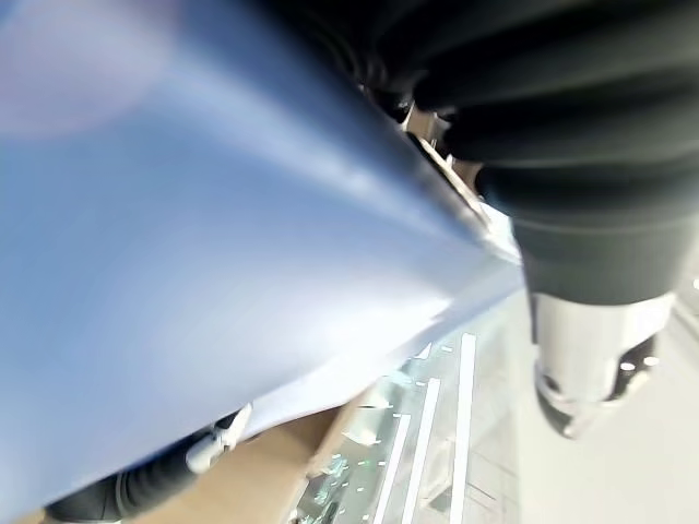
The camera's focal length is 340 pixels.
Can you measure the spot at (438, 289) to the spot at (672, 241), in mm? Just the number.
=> 82
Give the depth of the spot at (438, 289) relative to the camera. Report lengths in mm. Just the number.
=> 135
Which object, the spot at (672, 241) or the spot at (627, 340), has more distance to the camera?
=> spot at (627, 340)
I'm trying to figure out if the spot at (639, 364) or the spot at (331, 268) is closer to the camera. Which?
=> spot at (331, 268)
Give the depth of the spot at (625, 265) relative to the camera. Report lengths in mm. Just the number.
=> 65
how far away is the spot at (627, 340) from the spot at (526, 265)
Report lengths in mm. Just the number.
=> 38
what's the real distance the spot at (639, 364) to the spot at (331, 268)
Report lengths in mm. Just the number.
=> 114
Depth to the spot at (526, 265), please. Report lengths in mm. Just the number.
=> 87
